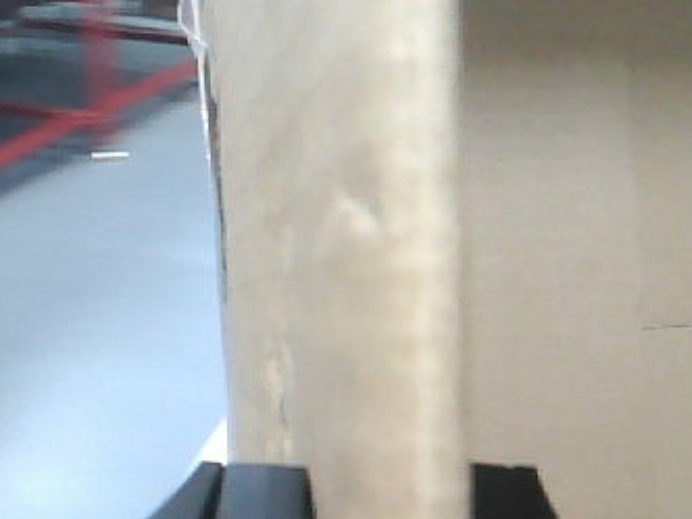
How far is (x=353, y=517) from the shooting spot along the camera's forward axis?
8.3 centimetres

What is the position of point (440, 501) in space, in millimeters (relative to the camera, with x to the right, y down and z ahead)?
(7, 17, 74)

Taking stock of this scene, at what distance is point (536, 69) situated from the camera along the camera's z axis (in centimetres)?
34.6

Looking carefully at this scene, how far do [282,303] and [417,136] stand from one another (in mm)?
47

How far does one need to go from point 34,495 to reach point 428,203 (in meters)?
1.851

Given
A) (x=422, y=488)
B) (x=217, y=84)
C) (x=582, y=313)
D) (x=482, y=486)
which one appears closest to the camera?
(x=422, y=488)

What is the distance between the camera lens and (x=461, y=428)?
0.248ft

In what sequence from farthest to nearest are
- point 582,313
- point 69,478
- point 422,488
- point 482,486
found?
point 69,478, point 582,313, point 482,486, point 422,488

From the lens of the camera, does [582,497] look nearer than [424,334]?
No

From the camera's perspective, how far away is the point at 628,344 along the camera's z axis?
340 millimetres

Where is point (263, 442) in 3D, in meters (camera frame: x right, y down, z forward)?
(-0.012, 0.026, 0.143)

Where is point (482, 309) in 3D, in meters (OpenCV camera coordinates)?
(0.046, 0.017, 0.348)

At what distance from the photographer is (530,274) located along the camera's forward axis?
347mm

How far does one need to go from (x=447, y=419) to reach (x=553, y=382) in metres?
0.285

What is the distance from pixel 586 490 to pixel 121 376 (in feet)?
6.361

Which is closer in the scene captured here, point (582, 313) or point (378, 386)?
point (378, 386)

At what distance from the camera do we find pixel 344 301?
8.8cm

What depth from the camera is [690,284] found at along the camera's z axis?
342 mm

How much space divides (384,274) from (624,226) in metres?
0.267

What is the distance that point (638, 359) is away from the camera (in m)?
0.341

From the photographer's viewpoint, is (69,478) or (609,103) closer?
(609,103)

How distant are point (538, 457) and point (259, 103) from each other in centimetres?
24.8

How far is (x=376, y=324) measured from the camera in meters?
0.080
